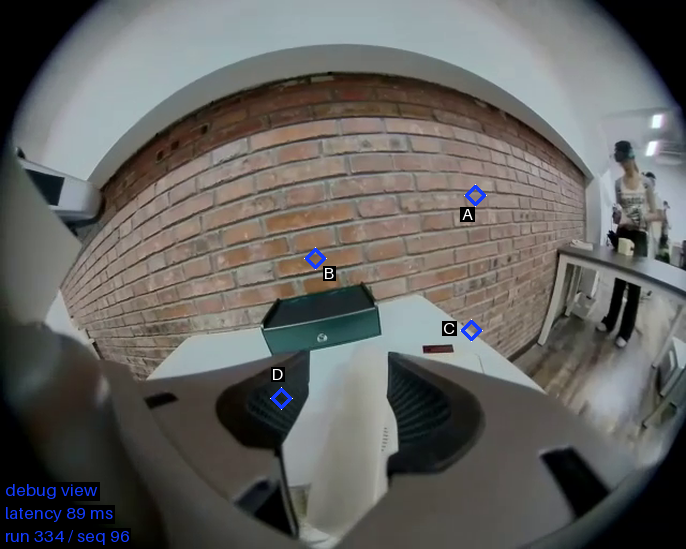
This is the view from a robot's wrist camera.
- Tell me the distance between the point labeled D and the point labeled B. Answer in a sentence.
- The vector from the point labeled D to the point labeled B has a length of 15.3 inches.
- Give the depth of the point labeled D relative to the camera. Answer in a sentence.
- From where the picture was taken, the point labeled D is about 1.9 inches away.
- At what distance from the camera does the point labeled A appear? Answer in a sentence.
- The point labeled A sits 17.1 inches from the camera.
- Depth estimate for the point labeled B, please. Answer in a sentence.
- Measured from the camera, the point labeled B is 16.7 inches away.
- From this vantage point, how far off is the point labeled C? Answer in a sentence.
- Judging by eye, the point labeled C is 22.6 inches from the camera.
